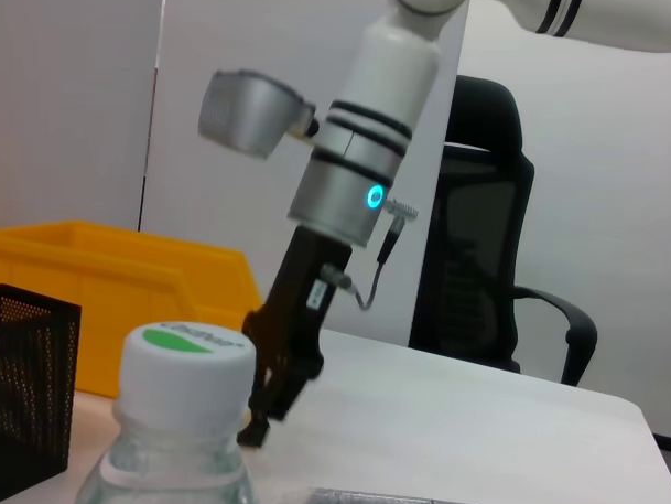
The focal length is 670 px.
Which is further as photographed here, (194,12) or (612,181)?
(612,181)

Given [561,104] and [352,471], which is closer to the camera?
[352,471]

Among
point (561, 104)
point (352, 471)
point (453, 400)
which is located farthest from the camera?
point (561, 104)

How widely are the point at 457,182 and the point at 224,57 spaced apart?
1122mm

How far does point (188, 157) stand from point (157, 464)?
2.608 feet

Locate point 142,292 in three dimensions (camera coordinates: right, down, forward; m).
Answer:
(-0.150, 0.032, 0.523)

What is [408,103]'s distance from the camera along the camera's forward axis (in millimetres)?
454

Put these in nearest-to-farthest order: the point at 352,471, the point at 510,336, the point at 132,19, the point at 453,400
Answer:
the point at 352,471
the point at 453,400
the point at 132,19
the point at 510,336

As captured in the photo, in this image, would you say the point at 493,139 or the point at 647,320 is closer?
the point at 493,139

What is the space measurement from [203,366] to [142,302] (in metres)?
0.389

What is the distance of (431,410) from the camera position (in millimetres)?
636

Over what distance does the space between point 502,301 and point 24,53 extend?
1.477 m

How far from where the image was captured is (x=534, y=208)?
2.439 m

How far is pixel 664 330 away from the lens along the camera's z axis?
96.68 inches

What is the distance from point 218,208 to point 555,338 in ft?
6.402

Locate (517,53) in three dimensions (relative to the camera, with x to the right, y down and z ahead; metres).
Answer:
(0.633, -0.693, 2.361)

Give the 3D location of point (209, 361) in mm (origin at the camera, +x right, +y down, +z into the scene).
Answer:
(-29, 25, 156)

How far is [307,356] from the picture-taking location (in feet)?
1.504

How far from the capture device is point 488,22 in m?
2.361

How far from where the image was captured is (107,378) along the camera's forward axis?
0.548 meters

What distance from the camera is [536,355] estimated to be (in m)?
2.575

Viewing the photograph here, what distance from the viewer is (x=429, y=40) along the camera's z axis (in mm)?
461

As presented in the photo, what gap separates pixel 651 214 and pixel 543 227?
0.365m
